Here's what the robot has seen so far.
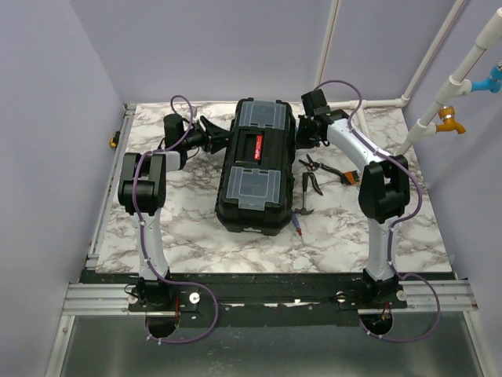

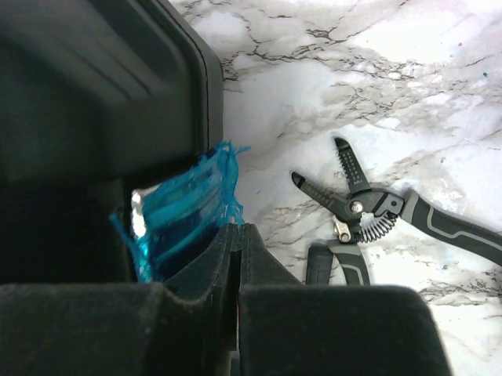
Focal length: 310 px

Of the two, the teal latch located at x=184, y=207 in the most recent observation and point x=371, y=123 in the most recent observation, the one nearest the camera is the teal latch located at x=184, y=207 in the most recent observation.
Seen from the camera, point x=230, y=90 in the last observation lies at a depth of 8.5 in.
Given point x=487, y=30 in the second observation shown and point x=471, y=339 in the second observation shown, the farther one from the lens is point x=471, y=339 in the second observation shown.
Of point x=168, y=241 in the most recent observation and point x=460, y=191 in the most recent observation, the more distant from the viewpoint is point x=460, y=191 in the most recent observation.
